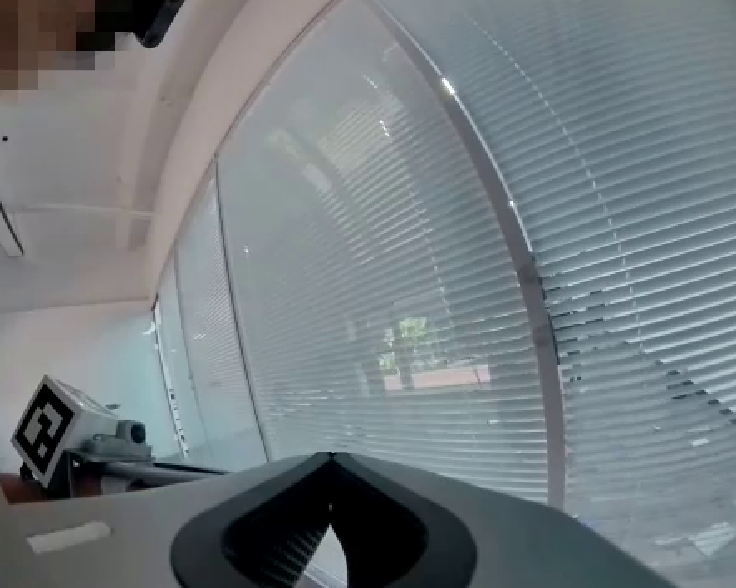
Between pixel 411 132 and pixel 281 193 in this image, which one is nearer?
pixel 411 132

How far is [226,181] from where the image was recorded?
119.6cm

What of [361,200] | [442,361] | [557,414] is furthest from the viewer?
[361,200]

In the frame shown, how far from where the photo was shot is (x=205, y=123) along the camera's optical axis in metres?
1.43

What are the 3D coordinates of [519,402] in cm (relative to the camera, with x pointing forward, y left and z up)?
(43.7, -30.6, -20.4)

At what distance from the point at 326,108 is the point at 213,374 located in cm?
152.1

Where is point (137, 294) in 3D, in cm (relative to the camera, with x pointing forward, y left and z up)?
(290.9, 343.7, 11.6)

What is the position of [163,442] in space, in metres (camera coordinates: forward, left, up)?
(2.542, 2.959, -2.081)

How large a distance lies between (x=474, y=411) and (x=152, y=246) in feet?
12.88

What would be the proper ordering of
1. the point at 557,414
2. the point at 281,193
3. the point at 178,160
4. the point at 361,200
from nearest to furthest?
1. the point at 557,414
2. the point at 361,200
3. the point at 281,193
4. the point at 178,160

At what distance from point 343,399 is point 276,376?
36.7 cm

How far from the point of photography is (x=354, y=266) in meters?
0.69

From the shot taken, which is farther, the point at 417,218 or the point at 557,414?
the point at 417,218

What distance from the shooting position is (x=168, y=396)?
2679 millimetres

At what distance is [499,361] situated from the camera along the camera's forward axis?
47.1cm

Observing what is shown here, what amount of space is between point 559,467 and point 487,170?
1.976ft

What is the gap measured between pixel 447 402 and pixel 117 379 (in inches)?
167.36

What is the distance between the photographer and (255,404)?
3.402 feet

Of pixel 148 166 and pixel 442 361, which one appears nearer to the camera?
pixel 442 361

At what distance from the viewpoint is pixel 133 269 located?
2.95 meters

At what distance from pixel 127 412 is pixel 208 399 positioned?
2579 millimetres

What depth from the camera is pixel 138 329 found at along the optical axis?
2.80 m

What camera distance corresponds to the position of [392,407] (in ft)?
2.02
